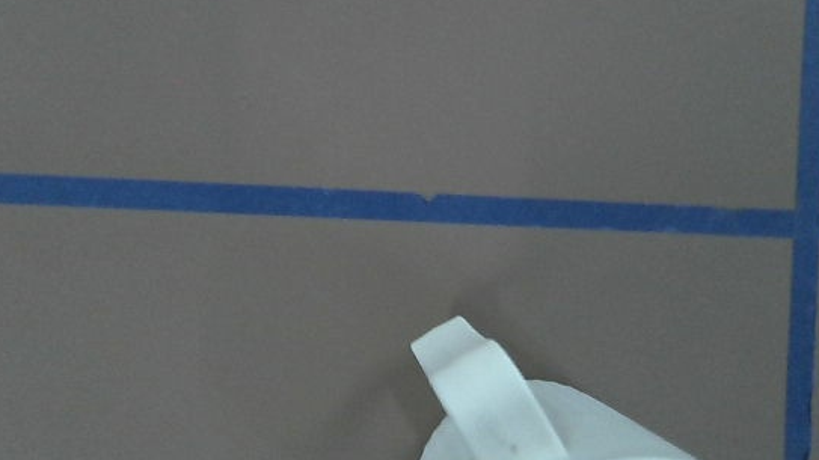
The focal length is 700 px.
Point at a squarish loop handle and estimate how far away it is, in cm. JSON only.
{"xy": [480, 386], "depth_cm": 16.2}
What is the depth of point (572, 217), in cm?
24.0
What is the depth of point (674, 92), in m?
0.24
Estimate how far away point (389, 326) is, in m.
0.23
